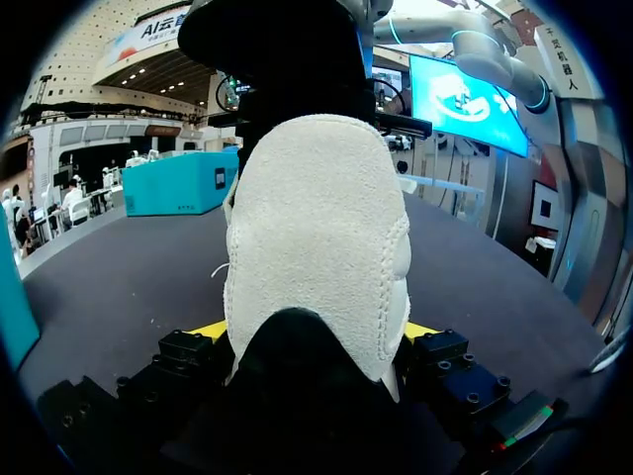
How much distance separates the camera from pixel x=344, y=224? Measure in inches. 2.4 in
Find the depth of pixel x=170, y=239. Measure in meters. 0.278 m
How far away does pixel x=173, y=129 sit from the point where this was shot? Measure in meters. 5.185 m
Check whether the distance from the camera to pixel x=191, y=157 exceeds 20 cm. yep
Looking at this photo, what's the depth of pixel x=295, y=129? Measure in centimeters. 6.2 cm
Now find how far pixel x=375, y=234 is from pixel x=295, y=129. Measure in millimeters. 43 mm
